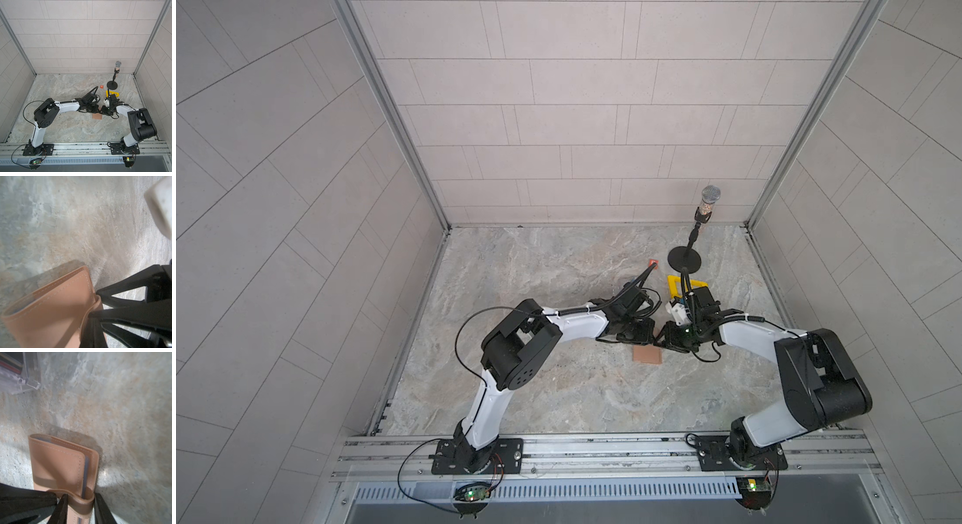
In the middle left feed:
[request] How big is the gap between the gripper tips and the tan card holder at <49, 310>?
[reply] 4.2 centimetres.
